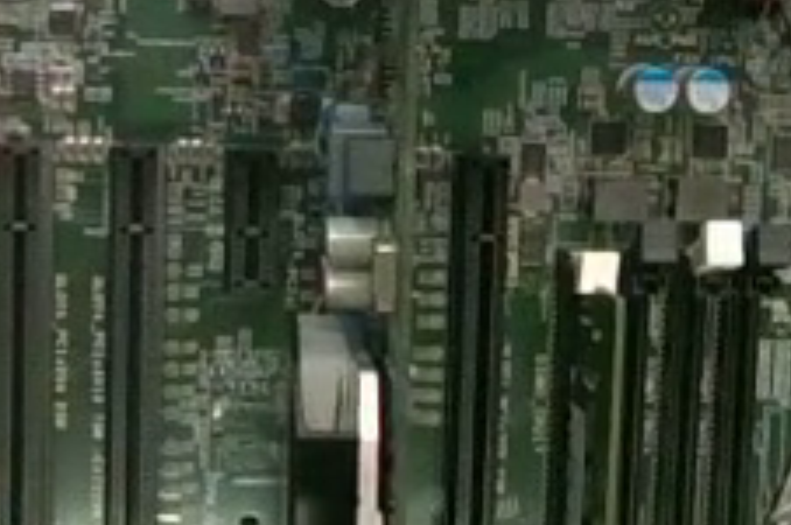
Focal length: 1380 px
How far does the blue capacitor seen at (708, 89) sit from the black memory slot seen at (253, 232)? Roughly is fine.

84mm

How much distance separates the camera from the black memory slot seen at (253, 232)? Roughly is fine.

247mm

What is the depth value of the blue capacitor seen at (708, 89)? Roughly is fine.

243mm

